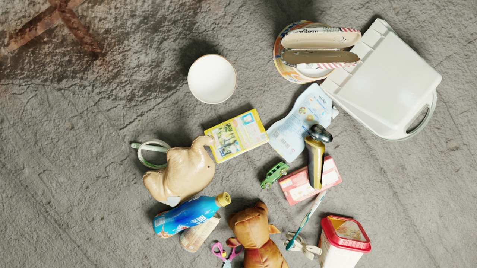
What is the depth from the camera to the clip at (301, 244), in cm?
90.3
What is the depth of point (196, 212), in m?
0.803
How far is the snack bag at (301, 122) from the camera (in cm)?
85.7
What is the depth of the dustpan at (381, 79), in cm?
85.8
